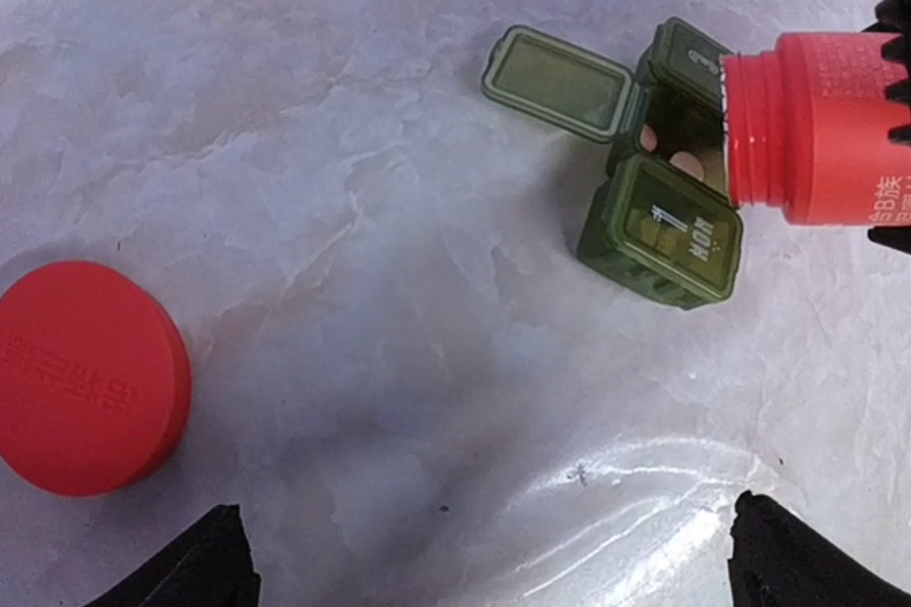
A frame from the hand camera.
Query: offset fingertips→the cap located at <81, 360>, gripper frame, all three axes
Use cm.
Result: Left: 8.6 cm; up: 2.4 cm; forward: 1.7 cm
